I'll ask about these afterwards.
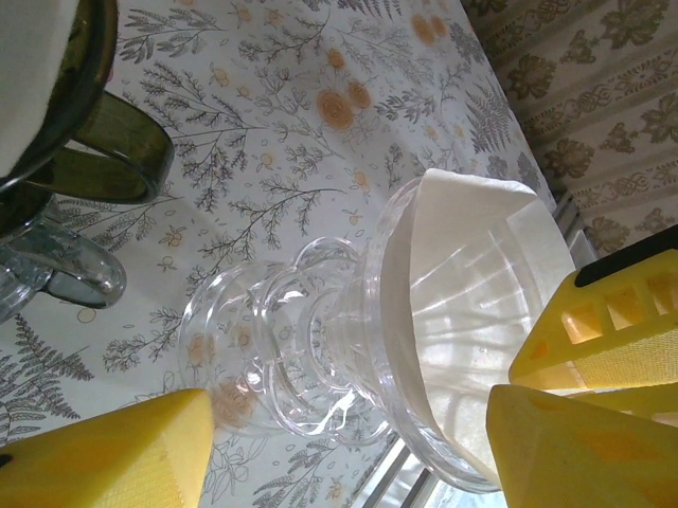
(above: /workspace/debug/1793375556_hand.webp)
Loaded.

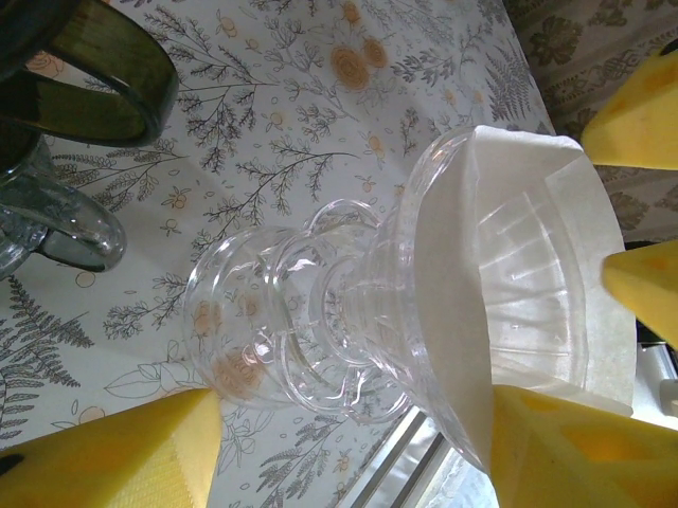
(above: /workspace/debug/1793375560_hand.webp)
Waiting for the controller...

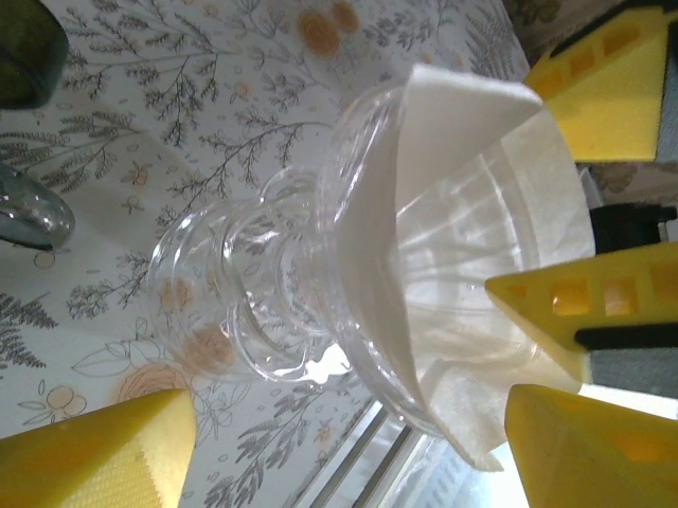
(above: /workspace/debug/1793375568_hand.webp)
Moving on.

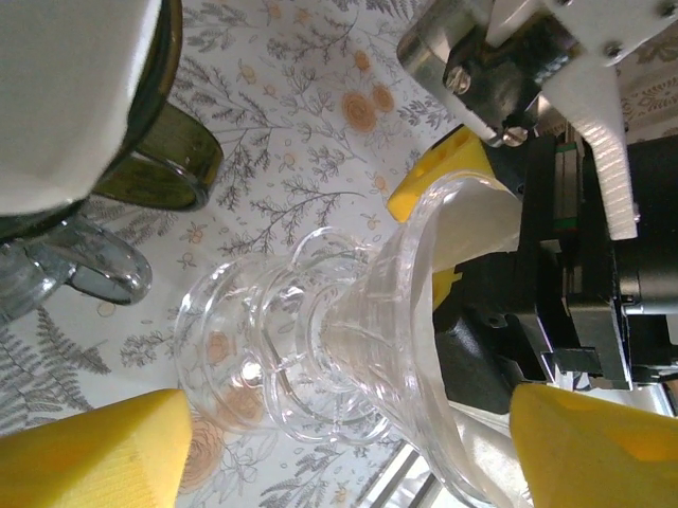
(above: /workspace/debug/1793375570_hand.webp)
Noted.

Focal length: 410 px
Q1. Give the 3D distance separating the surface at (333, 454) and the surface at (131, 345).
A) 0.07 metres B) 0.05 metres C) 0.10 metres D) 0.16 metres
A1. D

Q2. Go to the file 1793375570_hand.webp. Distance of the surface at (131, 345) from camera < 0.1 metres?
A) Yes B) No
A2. B

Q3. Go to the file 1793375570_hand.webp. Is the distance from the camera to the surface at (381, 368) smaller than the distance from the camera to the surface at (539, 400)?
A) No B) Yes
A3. A

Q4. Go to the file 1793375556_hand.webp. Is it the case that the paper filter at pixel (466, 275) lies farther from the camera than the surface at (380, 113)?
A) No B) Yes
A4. A

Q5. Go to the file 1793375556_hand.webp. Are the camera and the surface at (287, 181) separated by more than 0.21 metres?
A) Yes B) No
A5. A

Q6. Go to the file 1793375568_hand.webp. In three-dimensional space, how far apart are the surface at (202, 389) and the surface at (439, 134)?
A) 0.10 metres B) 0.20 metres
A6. B

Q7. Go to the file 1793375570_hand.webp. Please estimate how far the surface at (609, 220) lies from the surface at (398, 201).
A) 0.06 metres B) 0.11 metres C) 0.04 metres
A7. B

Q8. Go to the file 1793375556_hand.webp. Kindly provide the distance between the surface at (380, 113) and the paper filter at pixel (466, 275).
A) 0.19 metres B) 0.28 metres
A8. B

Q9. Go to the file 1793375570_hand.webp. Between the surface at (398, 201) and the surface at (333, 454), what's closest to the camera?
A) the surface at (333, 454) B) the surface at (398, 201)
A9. B

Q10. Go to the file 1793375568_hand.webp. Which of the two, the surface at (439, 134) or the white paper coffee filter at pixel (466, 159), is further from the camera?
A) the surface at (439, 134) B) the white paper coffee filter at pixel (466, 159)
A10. B

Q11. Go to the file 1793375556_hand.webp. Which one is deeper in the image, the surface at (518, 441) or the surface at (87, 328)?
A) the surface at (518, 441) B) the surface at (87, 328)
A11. B

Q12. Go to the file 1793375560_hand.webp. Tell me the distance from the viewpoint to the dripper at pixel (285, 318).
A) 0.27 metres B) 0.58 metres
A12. A

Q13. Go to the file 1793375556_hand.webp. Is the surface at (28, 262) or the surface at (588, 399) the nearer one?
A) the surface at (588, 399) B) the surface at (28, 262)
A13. A

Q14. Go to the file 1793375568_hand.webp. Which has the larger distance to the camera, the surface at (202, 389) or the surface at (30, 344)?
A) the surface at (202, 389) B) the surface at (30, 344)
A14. A

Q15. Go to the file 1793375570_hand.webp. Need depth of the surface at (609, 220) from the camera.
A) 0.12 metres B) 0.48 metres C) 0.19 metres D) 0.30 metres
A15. A

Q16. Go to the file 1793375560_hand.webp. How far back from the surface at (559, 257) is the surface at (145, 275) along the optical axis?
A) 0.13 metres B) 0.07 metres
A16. B

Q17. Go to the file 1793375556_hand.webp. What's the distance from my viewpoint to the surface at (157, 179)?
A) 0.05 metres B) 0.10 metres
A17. B

